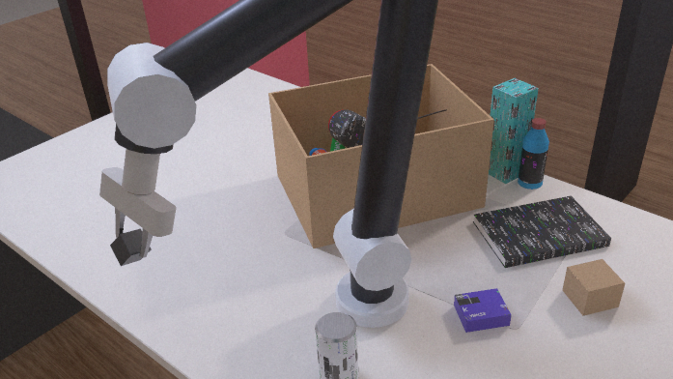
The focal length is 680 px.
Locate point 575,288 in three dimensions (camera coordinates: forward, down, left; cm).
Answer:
(121.7, 18.0, -43.7)

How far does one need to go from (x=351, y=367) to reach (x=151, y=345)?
1.234ft

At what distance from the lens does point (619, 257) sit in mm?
1339

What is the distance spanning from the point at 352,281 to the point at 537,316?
0.342 meters

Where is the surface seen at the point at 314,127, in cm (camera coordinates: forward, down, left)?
(159.7, -14.6, 5.2)

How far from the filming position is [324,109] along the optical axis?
1.582 metres

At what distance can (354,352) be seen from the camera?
106.2 cm

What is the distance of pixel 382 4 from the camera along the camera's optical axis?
3.143 ft

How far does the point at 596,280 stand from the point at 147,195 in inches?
30.97

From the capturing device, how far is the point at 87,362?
7.590ft

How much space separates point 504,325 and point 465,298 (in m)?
0.083

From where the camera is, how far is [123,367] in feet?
7.494

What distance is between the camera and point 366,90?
5.216 feet

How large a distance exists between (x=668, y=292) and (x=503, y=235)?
32.5 centimetres

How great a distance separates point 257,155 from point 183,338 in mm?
633

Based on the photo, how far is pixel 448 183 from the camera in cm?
142.8

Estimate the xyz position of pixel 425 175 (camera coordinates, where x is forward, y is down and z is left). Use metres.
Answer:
(1.397, -0.029, -0.184)

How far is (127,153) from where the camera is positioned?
0.944 m
